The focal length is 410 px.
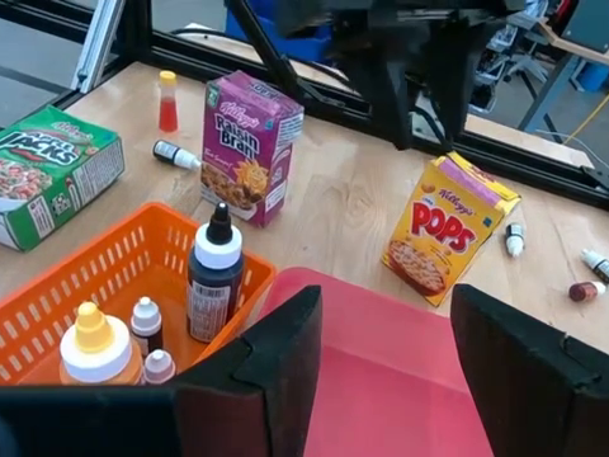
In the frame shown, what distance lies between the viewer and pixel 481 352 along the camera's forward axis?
8.4cm

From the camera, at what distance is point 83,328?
18.4 cm

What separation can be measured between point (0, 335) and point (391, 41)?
274 mm

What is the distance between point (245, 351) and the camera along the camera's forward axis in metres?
0.07

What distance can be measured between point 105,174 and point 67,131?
0.150 feet

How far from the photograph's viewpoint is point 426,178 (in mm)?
335

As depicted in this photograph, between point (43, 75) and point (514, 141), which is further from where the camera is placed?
point (43, 75)

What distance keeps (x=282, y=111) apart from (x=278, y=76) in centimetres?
25.2

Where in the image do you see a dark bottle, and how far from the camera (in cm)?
(211, 272), 25.4 cm

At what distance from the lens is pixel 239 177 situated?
37.4 cm

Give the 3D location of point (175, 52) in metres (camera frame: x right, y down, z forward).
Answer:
(-0.180, -0.249, 0.603)

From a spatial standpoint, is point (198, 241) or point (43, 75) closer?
point (198, 241)

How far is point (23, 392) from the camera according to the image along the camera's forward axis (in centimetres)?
3.7

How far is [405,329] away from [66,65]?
2.46 meters

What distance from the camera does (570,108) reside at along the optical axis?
3272 millimetres

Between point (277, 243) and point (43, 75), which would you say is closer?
point (277, 243)

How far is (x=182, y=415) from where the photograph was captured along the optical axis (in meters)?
0.04

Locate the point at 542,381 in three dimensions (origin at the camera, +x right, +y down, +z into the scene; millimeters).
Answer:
(38, 25, 62)
